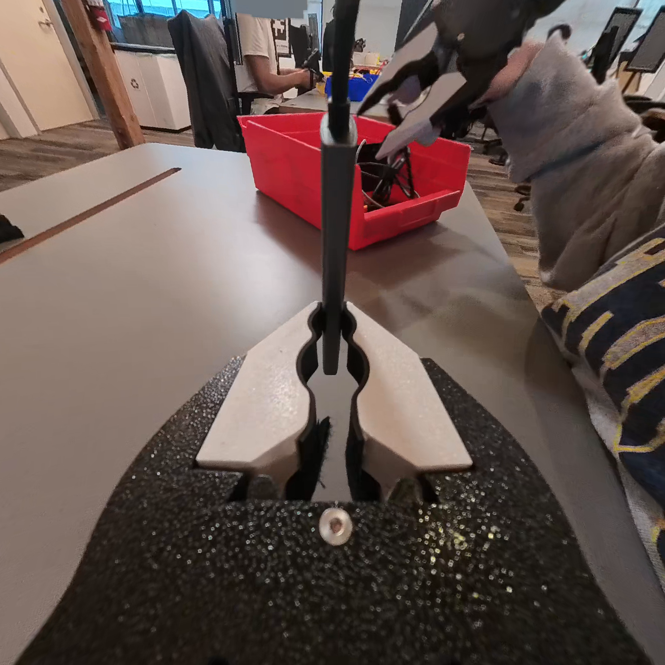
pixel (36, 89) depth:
122.3 inches
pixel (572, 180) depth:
11.9 inches
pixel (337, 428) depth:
7.6 inches
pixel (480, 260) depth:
14.6 inches
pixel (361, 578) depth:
1.7 inches
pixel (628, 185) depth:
10.9 inches
